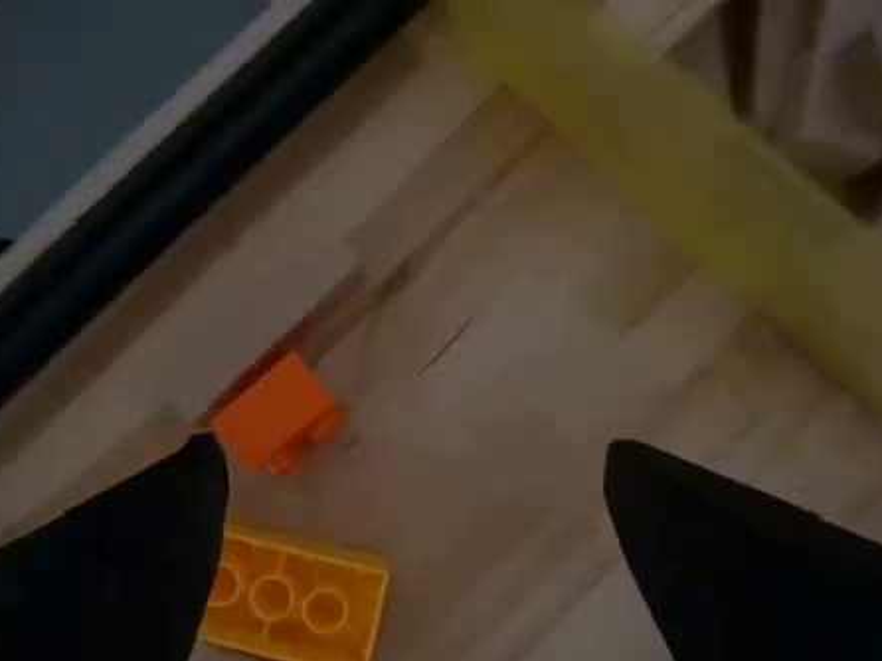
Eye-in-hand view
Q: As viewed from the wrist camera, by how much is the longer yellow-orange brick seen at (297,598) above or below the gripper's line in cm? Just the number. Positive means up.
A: -7.3
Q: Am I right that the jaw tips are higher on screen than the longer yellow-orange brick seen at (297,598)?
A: yes
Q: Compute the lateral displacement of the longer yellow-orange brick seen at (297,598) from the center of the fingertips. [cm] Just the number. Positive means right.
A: -3.1
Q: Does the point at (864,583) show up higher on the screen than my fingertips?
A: no
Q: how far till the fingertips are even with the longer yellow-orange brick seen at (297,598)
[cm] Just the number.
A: 5.4
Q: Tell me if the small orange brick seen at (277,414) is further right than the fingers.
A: no
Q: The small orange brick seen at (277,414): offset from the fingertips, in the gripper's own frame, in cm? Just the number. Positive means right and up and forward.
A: [-3.7, -2.1, 7.0]
